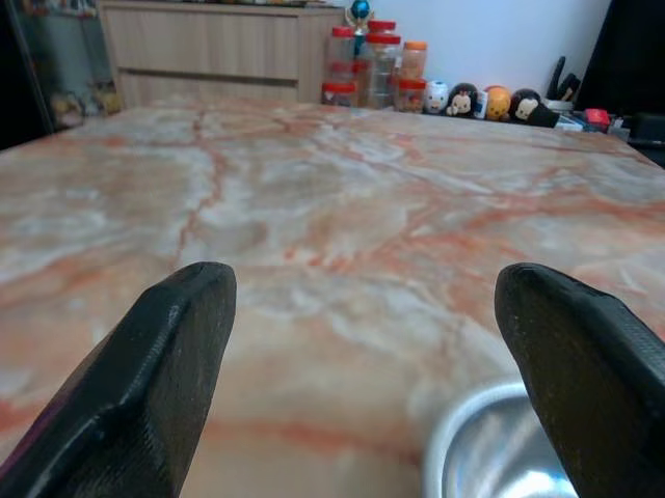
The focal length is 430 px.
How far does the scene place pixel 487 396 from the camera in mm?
185

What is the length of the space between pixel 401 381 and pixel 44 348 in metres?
0.214

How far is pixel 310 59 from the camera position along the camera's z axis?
123.1 centimetres

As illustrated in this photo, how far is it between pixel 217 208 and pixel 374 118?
47.2 cm

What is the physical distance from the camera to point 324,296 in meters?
0.311

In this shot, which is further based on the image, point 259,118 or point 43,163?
point 259,118

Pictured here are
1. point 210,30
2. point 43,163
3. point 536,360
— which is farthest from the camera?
point 210,30

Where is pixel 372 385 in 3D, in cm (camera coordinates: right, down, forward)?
(2.1, 7.6, 24.2)

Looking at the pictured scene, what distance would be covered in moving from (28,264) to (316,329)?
23.5cm

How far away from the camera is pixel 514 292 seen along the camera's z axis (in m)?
0.093

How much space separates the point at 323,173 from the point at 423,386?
344mm

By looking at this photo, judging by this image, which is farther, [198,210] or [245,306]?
[198,210]

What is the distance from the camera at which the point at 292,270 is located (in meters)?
0.339

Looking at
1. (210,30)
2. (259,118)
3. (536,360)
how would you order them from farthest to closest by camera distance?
(210,30)
(259,118)
(536,360)

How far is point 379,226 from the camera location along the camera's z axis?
41.3 centimetres

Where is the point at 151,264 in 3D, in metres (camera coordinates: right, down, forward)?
(-0.146, 0.009, 0.336)

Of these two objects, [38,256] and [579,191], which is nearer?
[38,256]

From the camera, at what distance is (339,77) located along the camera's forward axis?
1413 mm

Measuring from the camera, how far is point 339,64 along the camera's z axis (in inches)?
54.99

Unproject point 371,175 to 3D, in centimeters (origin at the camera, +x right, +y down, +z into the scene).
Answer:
(4.6, -9.7, 53.4)

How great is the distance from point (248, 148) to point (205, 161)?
0.251ft

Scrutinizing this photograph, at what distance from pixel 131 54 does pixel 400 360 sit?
4.336ft

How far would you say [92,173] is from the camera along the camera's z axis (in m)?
0.499
